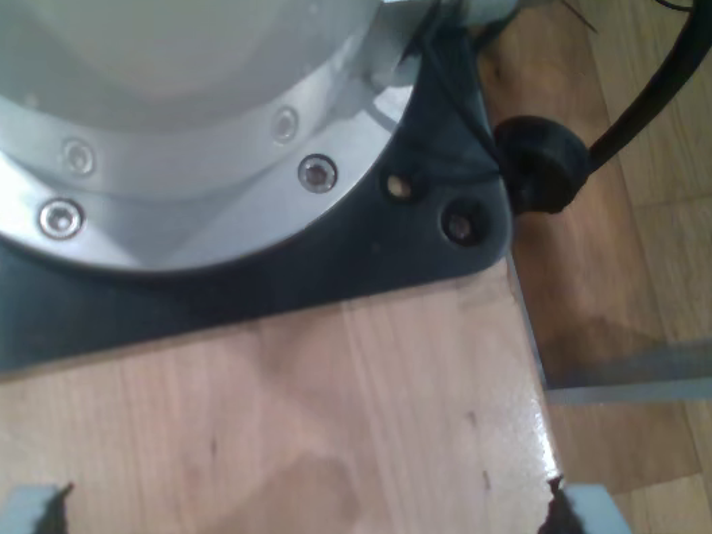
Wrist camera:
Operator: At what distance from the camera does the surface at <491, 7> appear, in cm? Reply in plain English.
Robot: From the viewpoint of this photo, the surface at <491, 7> is 15.8 cm away.
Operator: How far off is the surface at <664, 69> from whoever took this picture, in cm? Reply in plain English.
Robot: The camera sees the surface at <664, 69> at a depth of 28.6 cm.
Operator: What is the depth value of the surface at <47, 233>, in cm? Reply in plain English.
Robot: Looking through the camera, the surface at <47, 233> is about 16.0 cm away.
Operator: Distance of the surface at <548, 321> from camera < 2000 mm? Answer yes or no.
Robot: yes
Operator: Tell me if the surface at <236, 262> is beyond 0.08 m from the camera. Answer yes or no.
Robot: yes
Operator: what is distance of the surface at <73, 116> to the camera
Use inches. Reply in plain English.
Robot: The range from the camera to the surface at <73, 116> is 3.8 in.
